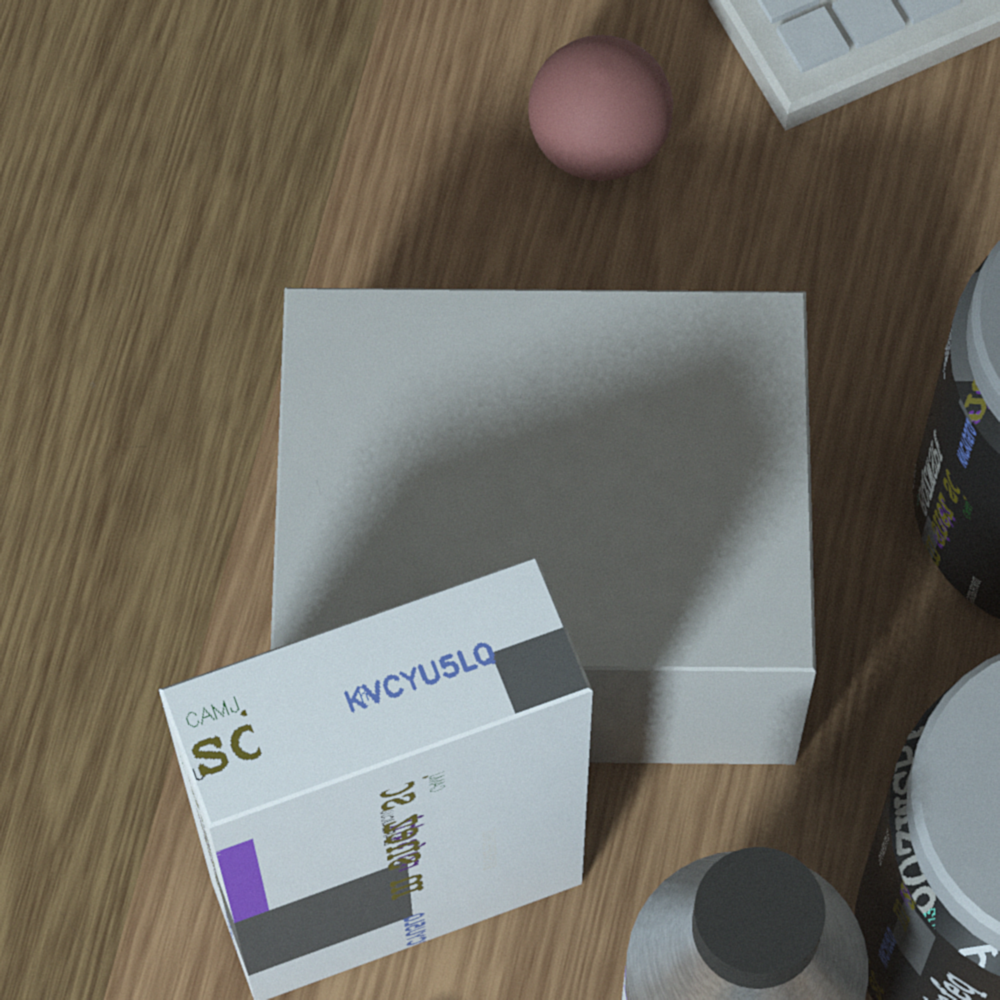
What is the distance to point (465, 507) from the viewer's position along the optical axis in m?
0.924

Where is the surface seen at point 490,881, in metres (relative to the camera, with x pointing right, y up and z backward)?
(-0.003, -0.101, -0.927)

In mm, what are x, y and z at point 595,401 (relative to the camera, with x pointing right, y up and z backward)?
(26, 26, -936)

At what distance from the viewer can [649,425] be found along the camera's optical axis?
0.933 meters

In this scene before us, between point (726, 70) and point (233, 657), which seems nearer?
point (233, 657)

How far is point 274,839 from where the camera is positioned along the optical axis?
0.831m

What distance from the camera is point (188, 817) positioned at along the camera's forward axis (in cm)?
97.0

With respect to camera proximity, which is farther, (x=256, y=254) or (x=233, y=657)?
(x=256, y=254)

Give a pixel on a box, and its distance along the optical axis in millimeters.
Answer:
[389,776], 820 millimeters

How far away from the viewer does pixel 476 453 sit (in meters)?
0.930

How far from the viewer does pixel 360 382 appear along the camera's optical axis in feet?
3.080

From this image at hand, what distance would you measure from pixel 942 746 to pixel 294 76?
0.982 m

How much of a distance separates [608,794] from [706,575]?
0.087 m

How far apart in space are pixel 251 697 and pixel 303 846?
0.152ft

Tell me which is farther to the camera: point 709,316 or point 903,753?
point 709,316

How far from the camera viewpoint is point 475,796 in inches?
33.76

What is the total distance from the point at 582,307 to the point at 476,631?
0.151 metres

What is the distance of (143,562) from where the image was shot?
1661mm
